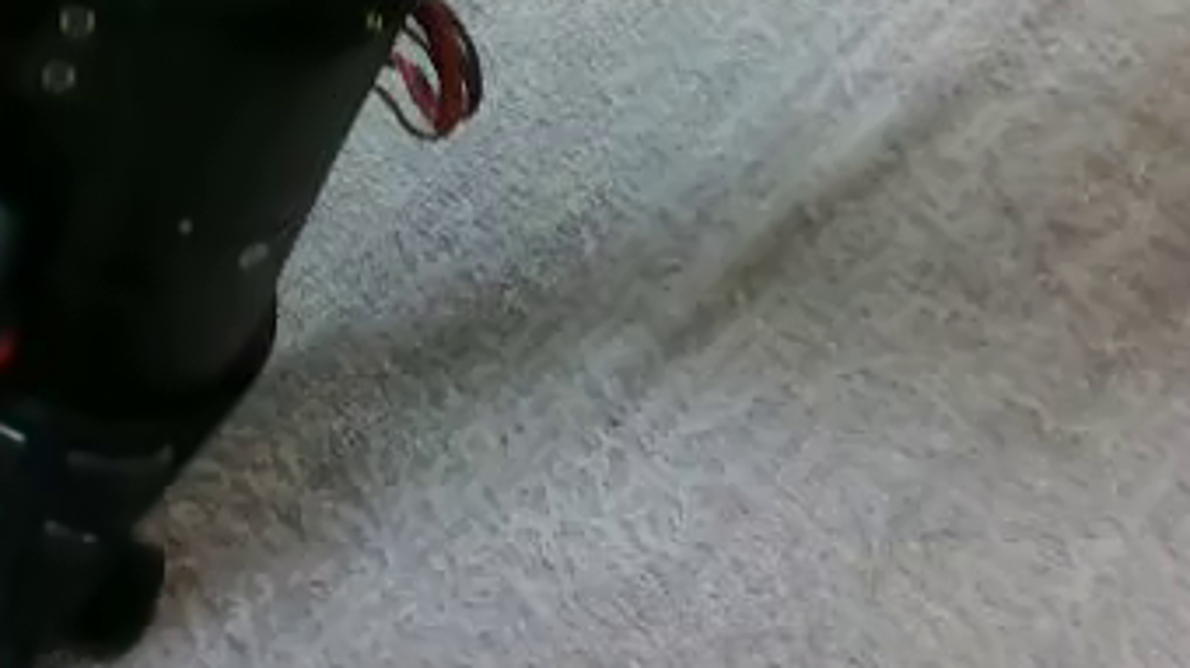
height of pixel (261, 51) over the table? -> 19.8 centimeters
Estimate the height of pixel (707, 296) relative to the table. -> 0.0 centimeters
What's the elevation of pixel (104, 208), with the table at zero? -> 17.0 centimeters
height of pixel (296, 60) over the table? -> 19.4 centimeters
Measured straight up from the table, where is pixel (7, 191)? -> 17.1 centimeters
